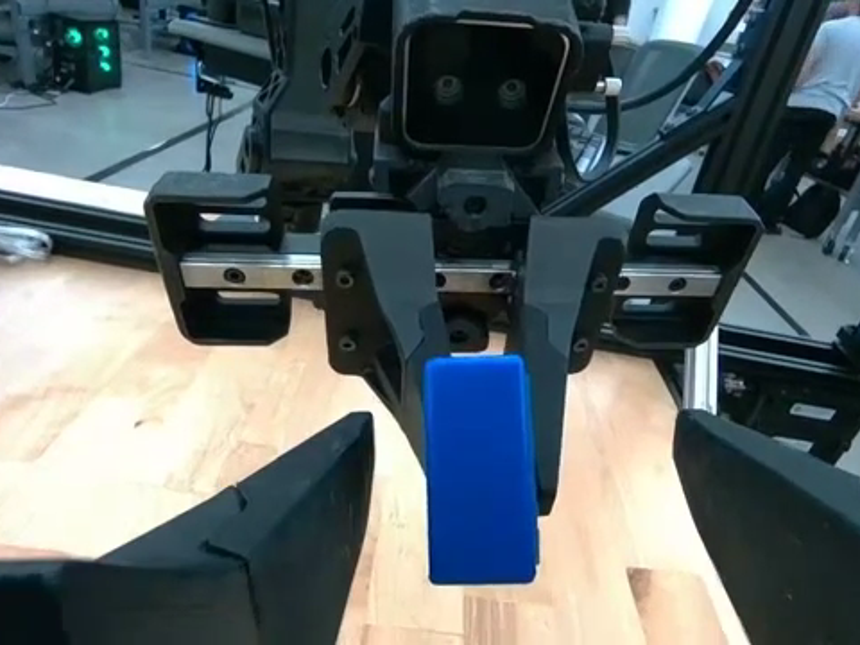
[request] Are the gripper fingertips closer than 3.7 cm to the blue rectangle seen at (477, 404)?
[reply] Yes.
